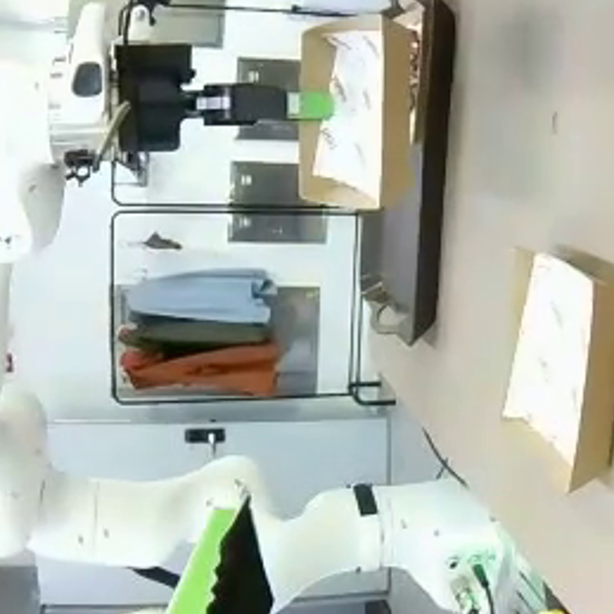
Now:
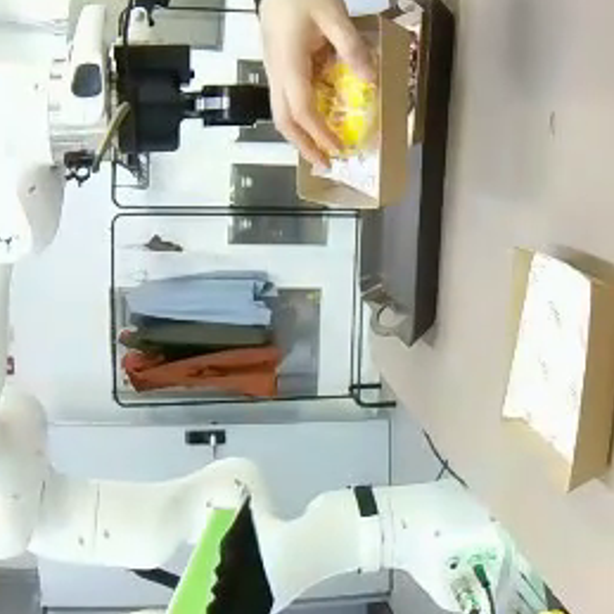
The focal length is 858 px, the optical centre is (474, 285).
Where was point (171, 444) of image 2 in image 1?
[170, 442]
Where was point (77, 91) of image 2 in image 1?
[77, 90]
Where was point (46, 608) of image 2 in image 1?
[44, 605]
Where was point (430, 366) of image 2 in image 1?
[430, 365]
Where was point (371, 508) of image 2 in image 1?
[370, 507]
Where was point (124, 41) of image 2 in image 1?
[125, 40]
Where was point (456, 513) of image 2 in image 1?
[456, 512]
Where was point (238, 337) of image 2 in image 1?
[237, 335]
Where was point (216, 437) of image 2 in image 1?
[215, 435]
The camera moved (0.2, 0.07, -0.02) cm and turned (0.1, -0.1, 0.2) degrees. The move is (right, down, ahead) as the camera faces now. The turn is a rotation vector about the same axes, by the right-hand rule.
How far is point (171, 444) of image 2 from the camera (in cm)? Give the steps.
Same point in image 1: (170, 442)
Lens distortion: too large to triangulate
Depth: about 427.6 cm
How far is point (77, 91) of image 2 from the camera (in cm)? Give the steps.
Same point in image 1: (77, 90)
Lens distortion: too large to triangulate
Depth: about 57.3 cm
